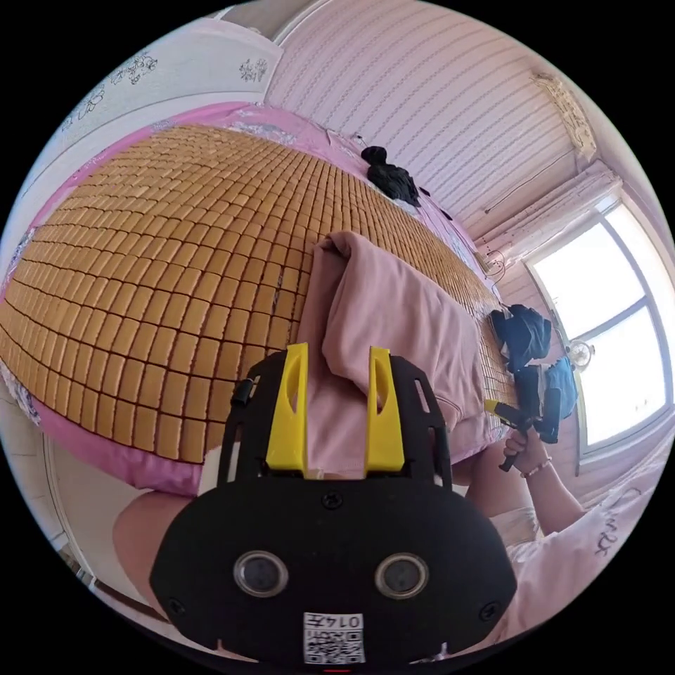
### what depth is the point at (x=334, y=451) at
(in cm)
19.5 centimeters.

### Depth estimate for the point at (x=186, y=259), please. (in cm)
18.8 centimeters.

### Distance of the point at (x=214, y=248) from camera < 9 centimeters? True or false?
False.

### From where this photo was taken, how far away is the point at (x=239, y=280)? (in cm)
21.6 centimeters.

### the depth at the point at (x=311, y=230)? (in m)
0.318 meters.

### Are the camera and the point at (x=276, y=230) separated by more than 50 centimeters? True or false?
False.

